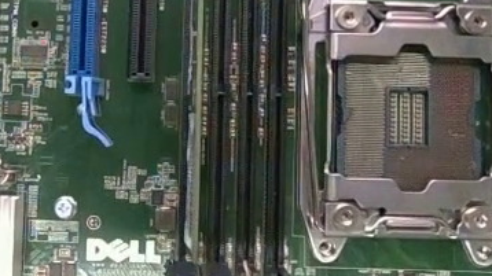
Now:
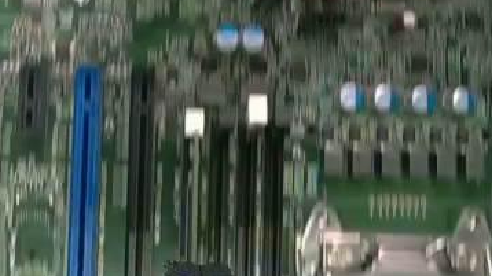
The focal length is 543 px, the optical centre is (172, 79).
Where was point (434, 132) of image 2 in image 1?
out of view
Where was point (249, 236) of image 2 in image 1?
[255, 2]
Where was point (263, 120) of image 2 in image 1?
out of view
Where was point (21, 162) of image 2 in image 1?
out of view
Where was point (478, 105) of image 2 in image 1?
out of view
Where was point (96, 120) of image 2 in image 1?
out of view
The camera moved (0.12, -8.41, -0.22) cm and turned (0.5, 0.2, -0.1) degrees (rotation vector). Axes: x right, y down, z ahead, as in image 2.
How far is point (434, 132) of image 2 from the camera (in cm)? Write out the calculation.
Match in image 1: out of view, so can't triangulate
Depth ≈ 20.3 cm
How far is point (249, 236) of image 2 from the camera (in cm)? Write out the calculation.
Match in image 1: (255, 2)
Lens distortion: small
Corrected for the turn = (255, 2) rotated by (-0.5, -0.2, 0.1) degrees = (253, 7)
Shift in y = 7 - 236 = -229 px
Pixels from centre = 7 - 79 = -72 px
Depth = (focal length * move down - pixels from centre * move ahead) / shift = (543 * (-8.41) - (-72) * (-0.22)) / (-229) = (-4566.63 - 15.84) / (-229) = -4582.47 / (-229) = 20.0 cm
